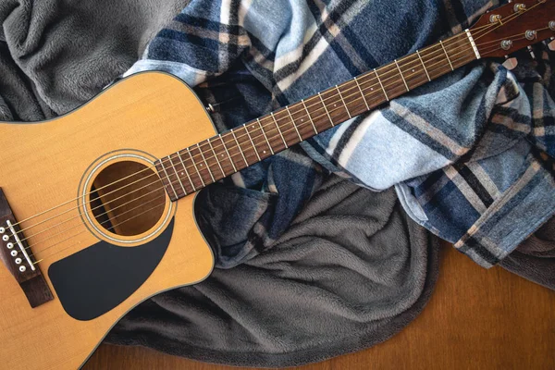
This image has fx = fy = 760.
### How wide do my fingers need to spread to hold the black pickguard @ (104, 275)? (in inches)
Around 3.2 in

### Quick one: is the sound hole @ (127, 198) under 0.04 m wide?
No

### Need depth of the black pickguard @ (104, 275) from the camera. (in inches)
Around 38.2 in

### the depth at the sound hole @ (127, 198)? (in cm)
Around 101.5 cm

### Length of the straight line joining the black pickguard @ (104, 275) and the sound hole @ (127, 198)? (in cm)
Around 10.8 cm

